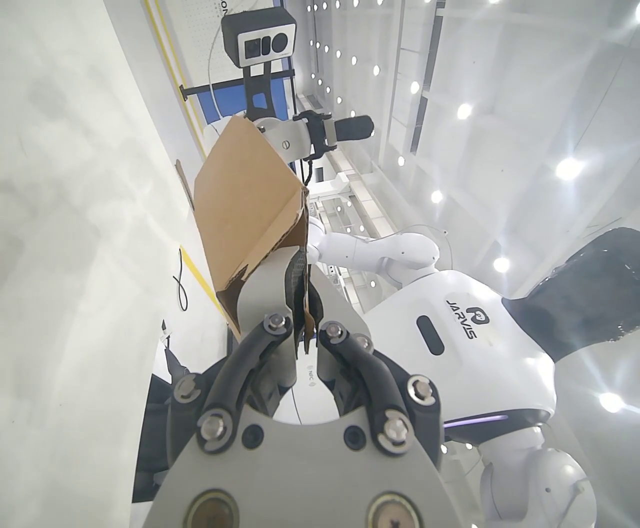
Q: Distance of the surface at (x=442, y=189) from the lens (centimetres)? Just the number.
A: 468.6
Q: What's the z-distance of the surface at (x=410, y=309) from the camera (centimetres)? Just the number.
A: 43.6
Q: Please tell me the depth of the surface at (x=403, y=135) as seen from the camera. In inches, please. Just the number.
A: 202.9
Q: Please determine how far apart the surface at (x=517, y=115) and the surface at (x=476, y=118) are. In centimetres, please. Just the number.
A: 64.5
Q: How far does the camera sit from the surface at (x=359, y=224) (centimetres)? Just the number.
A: 627.4
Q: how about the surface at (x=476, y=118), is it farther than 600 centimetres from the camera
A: no
